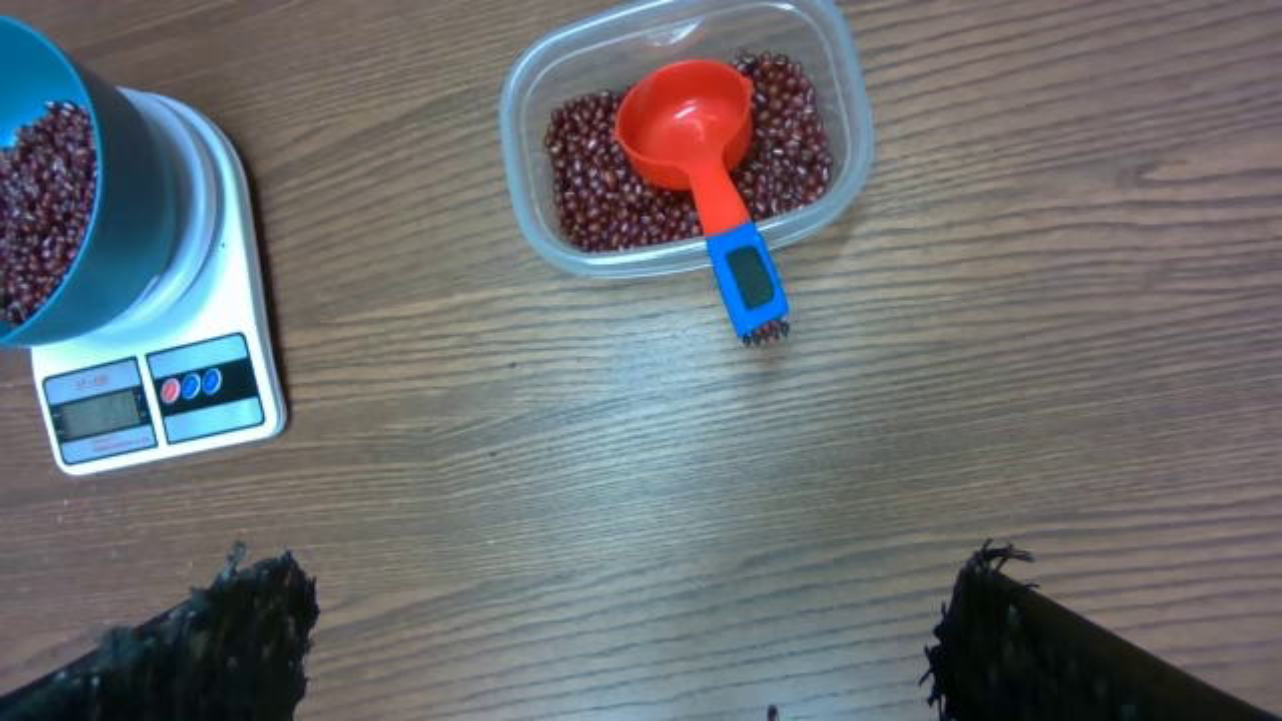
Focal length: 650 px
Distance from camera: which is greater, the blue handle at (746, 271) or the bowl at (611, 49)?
The bowl.
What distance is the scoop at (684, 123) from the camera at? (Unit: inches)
13.0 in.
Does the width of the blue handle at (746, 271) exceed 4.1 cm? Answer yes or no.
No.
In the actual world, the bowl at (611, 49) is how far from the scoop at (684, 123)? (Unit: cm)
5.2 cm.
